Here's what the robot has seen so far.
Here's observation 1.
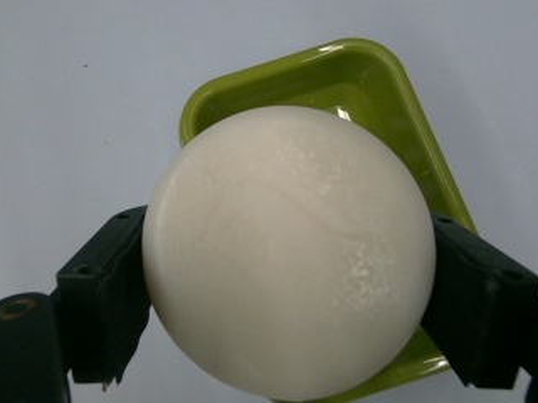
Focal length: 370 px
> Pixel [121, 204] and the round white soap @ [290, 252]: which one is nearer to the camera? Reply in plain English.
Pretty sure it's the round white soap @ [290, 252].
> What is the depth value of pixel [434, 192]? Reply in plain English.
The depth is 5.5 inches.
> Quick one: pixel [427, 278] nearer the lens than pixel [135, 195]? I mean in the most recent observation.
yes
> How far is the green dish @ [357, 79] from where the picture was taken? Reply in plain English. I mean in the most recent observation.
Roughly 6.3 inches.
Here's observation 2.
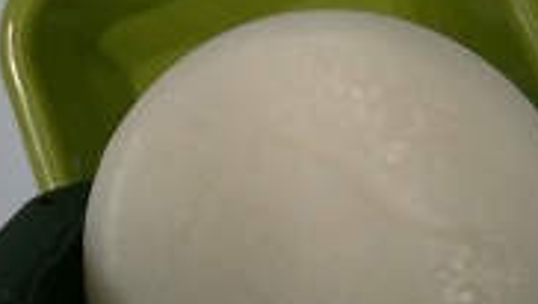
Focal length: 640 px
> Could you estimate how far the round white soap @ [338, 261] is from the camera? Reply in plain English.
2.7 inches, roughly.
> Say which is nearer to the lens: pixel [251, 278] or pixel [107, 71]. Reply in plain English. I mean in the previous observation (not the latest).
pixel [251, 278]
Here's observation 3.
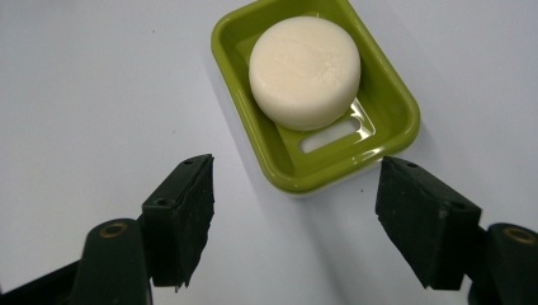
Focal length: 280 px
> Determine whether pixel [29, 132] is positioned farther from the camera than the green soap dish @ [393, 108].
yes
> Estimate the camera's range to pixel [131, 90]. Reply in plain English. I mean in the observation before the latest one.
Its depth is about 5.4 inches.
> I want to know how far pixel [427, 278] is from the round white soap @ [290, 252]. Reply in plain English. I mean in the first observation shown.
The distance is about 1.2 inches.
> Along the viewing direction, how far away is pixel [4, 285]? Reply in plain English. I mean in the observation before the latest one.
Looks like 2.7 inches.
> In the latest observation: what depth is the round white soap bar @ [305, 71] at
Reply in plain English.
5.9 inches.
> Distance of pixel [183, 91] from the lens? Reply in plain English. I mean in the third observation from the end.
Depth: 7.3 inches.
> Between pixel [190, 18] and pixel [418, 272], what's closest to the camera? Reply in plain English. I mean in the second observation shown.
It looks like pixel [418, 272] is nearer.
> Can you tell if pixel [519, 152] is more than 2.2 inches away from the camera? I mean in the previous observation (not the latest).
yes
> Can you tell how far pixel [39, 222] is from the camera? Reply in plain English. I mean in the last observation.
It's roughly 7.8 inches from the lens.
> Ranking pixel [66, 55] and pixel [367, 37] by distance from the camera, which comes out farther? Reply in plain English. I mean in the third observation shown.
I'd go with pixel [66, 55].
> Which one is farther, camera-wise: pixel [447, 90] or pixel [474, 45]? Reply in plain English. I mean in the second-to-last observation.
I think pixel [474, 45].
